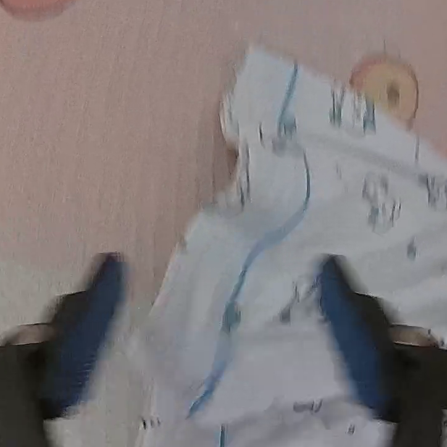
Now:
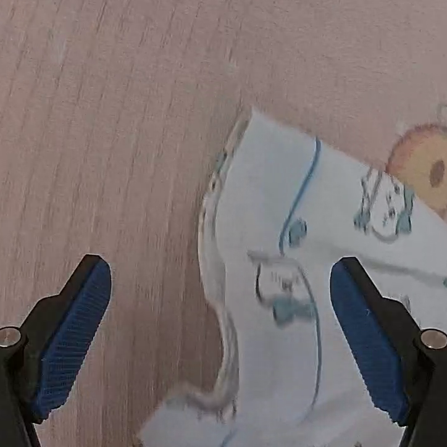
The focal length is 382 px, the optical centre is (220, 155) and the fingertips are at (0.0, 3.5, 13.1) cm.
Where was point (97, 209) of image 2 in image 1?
[151, 109]
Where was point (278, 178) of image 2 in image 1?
[271, 86]
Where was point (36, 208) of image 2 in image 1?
[109, 107]
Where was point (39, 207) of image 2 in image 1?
[110, 107]
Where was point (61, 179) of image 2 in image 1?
[125, 93]
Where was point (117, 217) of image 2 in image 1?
[165, 113]
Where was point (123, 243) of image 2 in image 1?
[170, 128]
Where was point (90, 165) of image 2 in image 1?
[145, 85]
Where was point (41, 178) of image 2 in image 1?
[112, 92]
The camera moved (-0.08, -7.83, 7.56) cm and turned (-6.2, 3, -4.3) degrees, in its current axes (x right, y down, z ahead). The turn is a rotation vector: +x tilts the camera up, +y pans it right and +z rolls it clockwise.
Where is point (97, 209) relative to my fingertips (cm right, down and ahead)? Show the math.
Same point in image 1: (151, 109)
Lens distortion: small
With the camera's turn undone = (151, 109) rotated by (6.2, -3, 4.3) degrees = (134, 60)
Shift in y = 60 - 209 = -149 px
Pixels from centre = 60 - 155 = -95 px
Depth = (focal length * move down - pixels from centre * move ahead) / shift = (382 * (-7.83) - (-95) * 7.56) / (-149) = (-2991.06 - (-718.2)) / (-149) = -2272.86 / (-149) = 15.3 cm
Right of the camera: about -5.1 cm
Down from the camera: about 2.2 cm
Offset = (right, down, depth) - fingertips = (-5.1, 2.2, 15.3) - (0.0, 3.5, 13.1) = (-5.1, -1.3, 2.2) cm
Is that point where the fingertips would close? no
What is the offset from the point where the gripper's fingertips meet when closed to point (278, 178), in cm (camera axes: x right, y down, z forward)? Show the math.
Same point in image 1: (271, 86)
Lens distortion: small
With the camera's turn undone = (271, 86) rotated by (6.2, -3, 4.3) degrees = (258, 46)
Shift in y = 46 - 178 = -132 px
Pixels from centre = 46 - 155 = -109 px
Depth = (focal length * move down - pixels from centre * move ahead) / shift = (382 * (-7.83) - (-109) * 7.56) / (-132) = (-2991.06 - (-824.04)) / (-132) = -2167.02 / (-132) = 16.4 cm
Right of the camera = (x - centre x) * depth / focal length = (278 - 220) * 16.4 / 382 = 2.5 cm
Down from the camera = (y - centre y) * depth / focal length = (178 - 155) * 16.4 / 382 = 1.0 cm
Offset = (right, down, depth) - fingertips = (2.5, 1.0, 16.4) - (0.0, 3.5, 13.1) = (2.5, -2.5, 3.3) cm
Is that point where the fingertips would close? no
